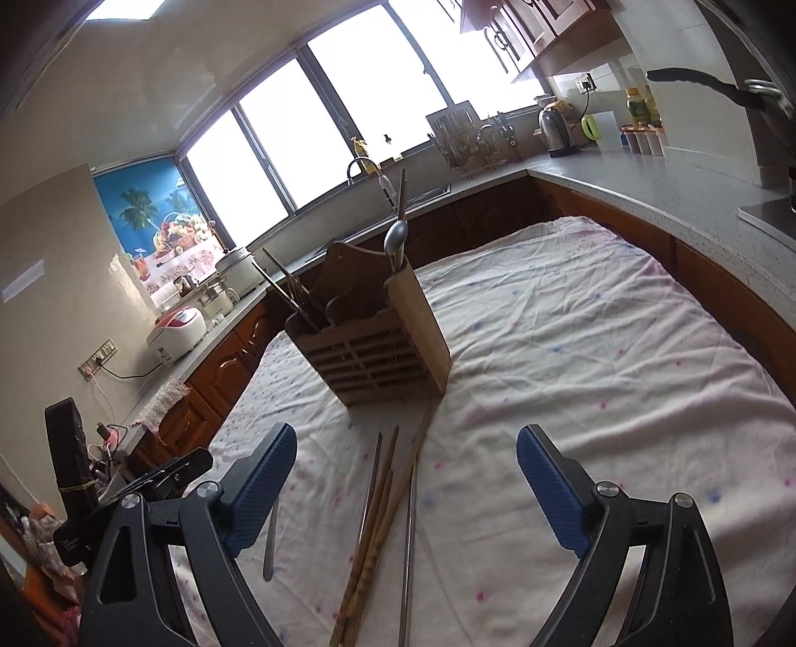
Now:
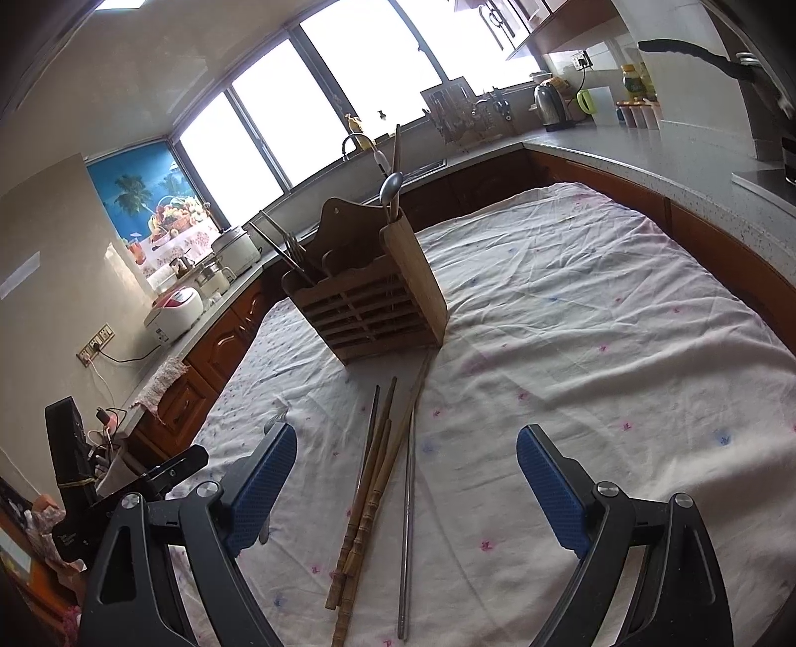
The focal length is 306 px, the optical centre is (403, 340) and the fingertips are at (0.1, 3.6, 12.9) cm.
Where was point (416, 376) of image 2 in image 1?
[418, 427]
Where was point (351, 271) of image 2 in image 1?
[355, 322]
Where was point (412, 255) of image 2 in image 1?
[416, 306]
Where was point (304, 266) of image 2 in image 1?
[308, 309]
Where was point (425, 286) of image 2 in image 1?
[428, 337]
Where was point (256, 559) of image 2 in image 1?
[260, 594]
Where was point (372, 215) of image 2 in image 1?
[376, 263]
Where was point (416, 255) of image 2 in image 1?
[420, 305]
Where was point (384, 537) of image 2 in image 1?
[385, 585]
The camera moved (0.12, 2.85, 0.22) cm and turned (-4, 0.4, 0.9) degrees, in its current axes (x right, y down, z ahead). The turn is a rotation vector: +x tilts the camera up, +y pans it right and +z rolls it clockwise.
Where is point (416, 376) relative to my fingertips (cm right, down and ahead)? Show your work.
Match in image 1: (418, 427)
Lens distortion: too large to triangulate
Estimated depth: about 29.0 cm
Right of the camera = (x - centre x) * depth / focal length = (416 - 403) * 29.0 / 306 = 1.2 cm
Down from the camera = (y - centre y) * depth / focal length = (376 - 340) * 29.0 / 306 = 3.4 cm
Offset = (right, down, depth) - fingertips = (1.2, 3.4, 29.0) - (0.1, 3.6, 12.9) = (1.1, -0.2, 16.1) cm
Between the fingers? no
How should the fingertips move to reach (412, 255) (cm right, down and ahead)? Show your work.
Match in image 1: (416, 306)
Lens distortion: too large to triangulate
Estimated depth: about 28.7 cm
Right of the camera: about 0.8 cm
Down from the camera: about -8.2 cm
Offset = (right, down, depth) - fingertips = (0.8, -8.2, 28.7) - (0.1, 3.6, 12.9) = (0.7, -11.8, 15.8) cm
Between the fingers? no
